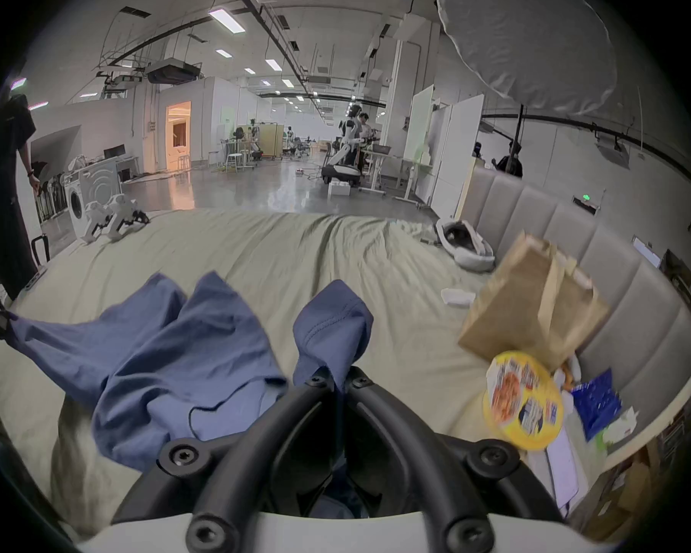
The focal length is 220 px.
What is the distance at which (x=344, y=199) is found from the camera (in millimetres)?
3130

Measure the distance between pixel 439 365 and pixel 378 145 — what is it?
158.19 inches

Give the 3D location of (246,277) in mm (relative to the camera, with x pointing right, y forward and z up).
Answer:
(-232, 475, -1)

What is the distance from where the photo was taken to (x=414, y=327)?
0.421m

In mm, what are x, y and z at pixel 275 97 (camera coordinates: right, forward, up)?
(-2117, 5049, 5594)

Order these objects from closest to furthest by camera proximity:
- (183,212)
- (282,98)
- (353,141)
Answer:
1. (183,212)
2. (353,141)
3. (282,98)

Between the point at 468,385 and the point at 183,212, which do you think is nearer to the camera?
the point at 468,385

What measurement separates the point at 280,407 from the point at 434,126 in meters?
4.262

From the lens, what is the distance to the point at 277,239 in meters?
0.652

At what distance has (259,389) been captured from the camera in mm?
261

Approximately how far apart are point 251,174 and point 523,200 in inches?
199.09

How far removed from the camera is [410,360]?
0.351 m

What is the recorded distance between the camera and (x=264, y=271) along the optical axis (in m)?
0.503

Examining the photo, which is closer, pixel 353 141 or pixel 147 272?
pixel 147 272

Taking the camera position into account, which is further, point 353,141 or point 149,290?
point 353,141

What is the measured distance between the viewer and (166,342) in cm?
26.8

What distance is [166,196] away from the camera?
2880 mm

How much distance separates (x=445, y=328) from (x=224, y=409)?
1.407 ft

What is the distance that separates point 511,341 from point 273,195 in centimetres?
333.5

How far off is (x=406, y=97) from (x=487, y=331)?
20.140 feet

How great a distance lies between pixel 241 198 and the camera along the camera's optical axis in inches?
112.54

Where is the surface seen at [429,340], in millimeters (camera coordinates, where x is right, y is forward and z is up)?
(166, 395, -125)

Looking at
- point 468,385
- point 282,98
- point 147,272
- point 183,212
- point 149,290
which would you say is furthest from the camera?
point 282,98
